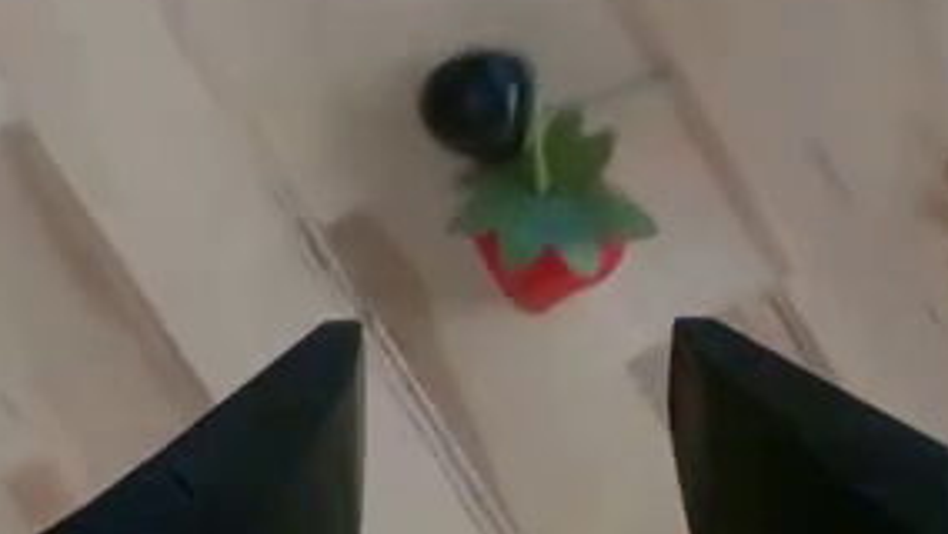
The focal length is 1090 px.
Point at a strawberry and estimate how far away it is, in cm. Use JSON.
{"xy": [552, 221], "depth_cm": 22.6}
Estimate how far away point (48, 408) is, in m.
0.262
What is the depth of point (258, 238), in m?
0.252
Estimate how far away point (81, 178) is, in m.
0.251
